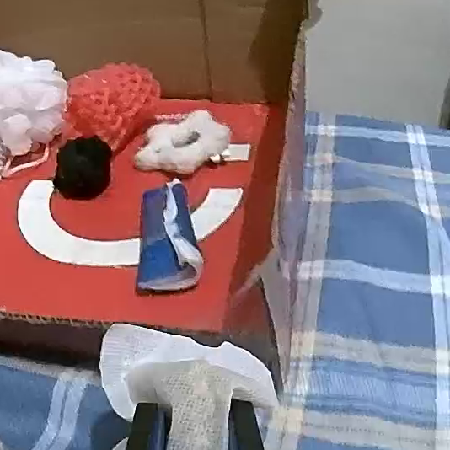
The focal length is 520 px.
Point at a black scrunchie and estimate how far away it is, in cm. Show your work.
Position in the image: (83, 161)
Endpoints: (80, 199), (85, 136)
Size in the image = √((85 - 80)² + (199 - 136)²) = 63 px
Real size ≈ 3.8 cm
Depth = focal length · real size / size in the image = 520 · 3.8 / 63 = 31.4 cm
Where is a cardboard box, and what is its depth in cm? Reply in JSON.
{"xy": [200, 5], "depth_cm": 33.7}
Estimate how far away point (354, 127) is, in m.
0.35
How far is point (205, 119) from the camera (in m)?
0.33
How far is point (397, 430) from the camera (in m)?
0.18
